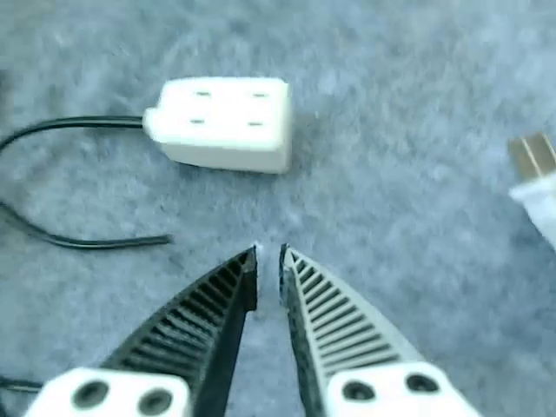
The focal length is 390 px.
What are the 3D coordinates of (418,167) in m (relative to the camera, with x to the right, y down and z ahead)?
(0.054, -0.015, 0.150)

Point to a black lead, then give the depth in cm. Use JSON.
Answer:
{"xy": [71, 122], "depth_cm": 17.1}

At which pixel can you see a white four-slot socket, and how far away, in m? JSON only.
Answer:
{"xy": [224, 124], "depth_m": 0.144}

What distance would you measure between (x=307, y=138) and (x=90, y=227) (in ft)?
0.33

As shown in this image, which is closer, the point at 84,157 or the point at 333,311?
the point at 333,311

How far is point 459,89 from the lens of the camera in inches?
5.97

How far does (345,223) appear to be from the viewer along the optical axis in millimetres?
152

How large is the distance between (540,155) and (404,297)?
0.07 metres

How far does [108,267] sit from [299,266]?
0.09 m

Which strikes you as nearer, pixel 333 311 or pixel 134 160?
pixel 333 311

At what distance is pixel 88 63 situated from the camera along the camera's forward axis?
18.3 cm

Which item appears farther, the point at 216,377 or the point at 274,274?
the point at 274,274

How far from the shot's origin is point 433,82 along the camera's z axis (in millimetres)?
154

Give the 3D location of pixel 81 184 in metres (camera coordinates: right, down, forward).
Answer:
(-0.087, -0.010, 0.175)

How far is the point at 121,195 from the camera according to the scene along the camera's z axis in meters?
0.17

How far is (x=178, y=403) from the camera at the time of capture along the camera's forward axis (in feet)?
0.23

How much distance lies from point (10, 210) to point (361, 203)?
0.15m

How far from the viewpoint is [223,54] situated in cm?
17.1

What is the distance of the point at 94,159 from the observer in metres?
0.17
